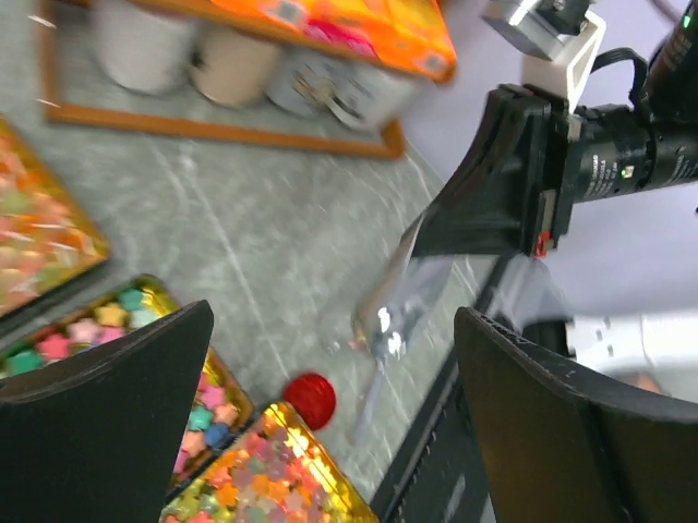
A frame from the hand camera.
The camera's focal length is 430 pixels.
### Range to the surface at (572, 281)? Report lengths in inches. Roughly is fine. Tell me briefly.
From the viewpoint of this photo, the surface at (572, 281) is 33in away.

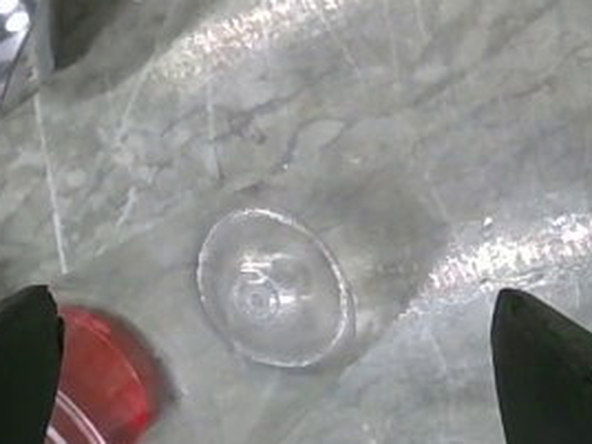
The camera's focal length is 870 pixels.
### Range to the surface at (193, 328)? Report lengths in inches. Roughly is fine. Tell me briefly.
From the viewpoint of this photo, the surface at (193, 328) is 12in away.

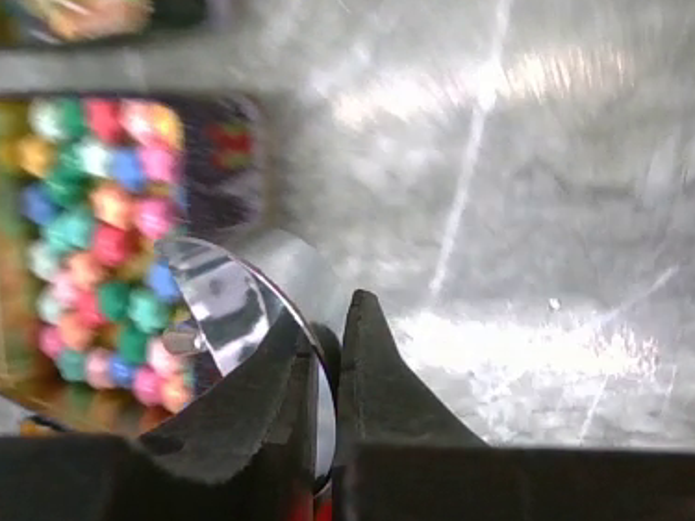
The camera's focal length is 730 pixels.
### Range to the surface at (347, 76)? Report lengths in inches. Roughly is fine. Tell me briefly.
From the viewpoint of this photo, the surface at (347, 76) is 12in away.

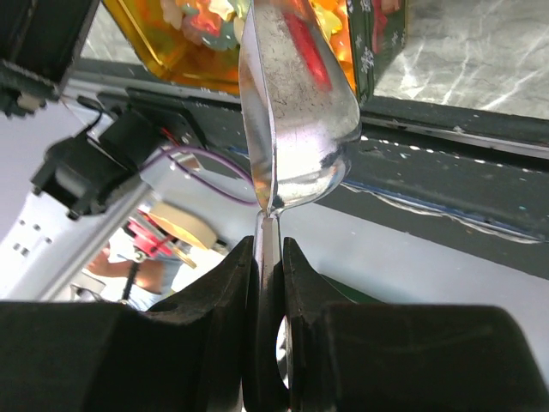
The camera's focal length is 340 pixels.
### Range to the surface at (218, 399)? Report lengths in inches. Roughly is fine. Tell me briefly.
From the viewpoint of this photo, the surface at (218, 399) is 3in away.

